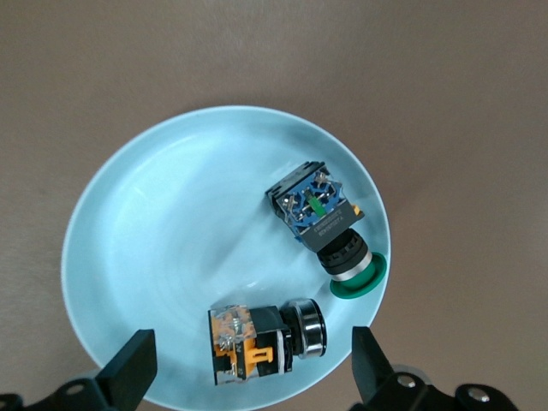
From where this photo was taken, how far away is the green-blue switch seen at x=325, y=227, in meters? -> About 0.181 meters from the camera.
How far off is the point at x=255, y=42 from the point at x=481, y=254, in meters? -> Roughly 0.221 meters.
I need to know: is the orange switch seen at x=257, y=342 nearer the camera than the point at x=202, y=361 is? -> yes
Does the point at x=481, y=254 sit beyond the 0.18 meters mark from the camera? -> yes
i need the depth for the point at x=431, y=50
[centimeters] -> The point at x=431, y=50 sits about 20.7 centimeters away.
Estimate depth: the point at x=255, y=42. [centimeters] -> Close to 18.3 centimeters.
